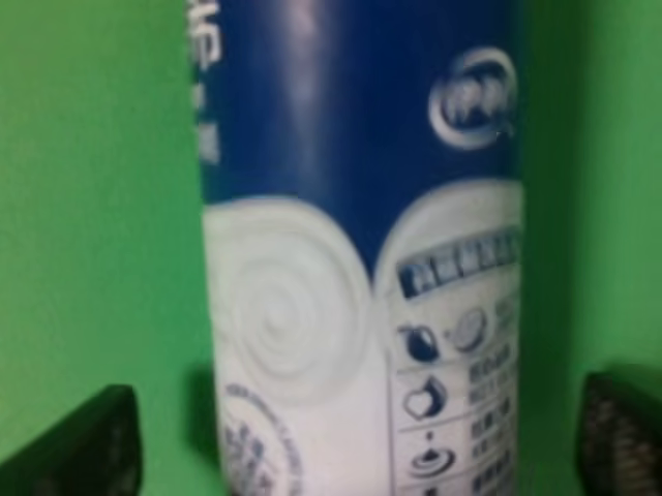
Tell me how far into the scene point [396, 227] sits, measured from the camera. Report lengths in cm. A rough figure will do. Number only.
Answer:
8
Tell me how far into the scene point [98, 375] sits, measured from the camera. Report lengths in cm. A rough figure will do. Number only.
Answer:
13
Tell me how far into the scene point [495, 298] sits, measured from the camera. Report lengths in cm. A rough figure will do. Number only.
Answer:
8
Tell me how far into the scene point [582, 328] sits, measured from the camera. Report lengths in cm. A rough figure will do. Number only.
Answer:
12
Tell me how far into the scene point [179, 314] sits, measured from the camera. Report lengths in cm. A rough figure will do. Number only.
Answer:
13
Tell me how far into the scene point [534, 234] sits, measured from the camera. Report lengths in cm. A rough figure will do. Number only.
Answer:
12
